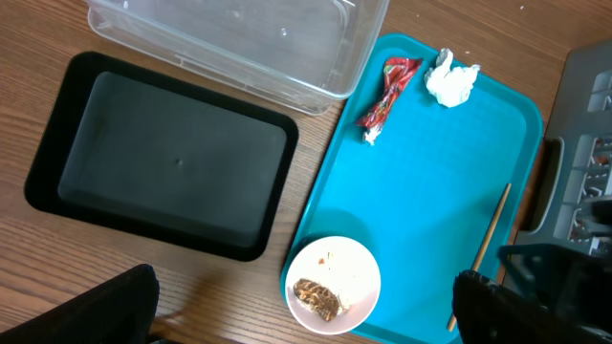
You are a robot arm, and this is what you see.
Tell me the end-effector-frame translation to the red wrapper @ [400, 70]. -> Roughly 12.8 centimetres to the right, 1.2 centimetres up and 37.2 centimetres forward.
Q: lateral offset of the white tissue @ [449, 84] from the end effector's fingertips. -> Approximately 19.8 centimetres to the right.
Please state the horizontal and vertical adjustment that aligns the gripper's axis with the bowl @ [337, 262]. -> The sideways and vertical offset from the gripper's axis to the bowl @ [337, 262] is 4.0 centimetres to the right and 21.6 centimetres down.
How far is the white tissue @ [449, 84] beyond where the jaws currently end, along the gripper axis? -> 36.9 centimetres from the fingertips.
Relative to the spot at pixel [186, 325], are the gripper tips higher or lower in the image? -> In the image, the gripper tips appear higher than the spot at pixel [186, 325].
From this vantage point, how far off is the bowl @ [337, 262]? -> Estimated at 41.2 centimetres.
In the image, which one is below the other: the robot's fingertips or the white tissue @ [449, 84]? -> The robot's fingertips appear below the white tissue @ [449, 84] in the image.
